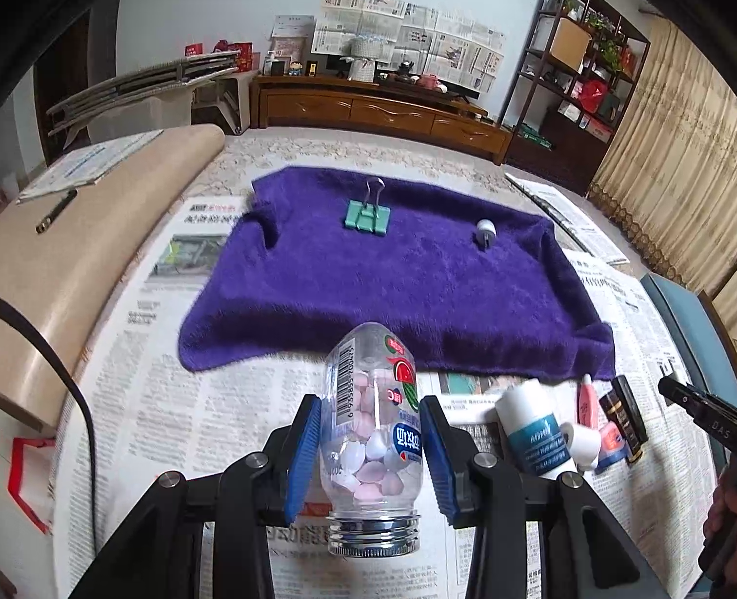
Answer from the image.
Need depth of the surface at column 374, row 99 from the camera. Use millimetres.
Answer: That's 1619 mm.
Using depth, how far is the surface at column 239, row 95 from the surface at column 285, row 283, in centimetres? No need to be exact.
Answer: Close to 189 cm.
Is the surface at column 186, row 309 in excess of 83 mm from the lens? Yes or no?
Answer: yes
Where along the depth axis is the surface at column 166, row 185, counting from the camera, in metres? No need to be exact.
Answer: 0.28 m from the camera.
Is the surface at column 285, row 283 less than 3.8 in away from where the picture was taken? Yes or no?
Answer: no
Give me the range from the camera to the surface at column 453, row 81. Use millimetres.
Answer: Close to 1606 mm.
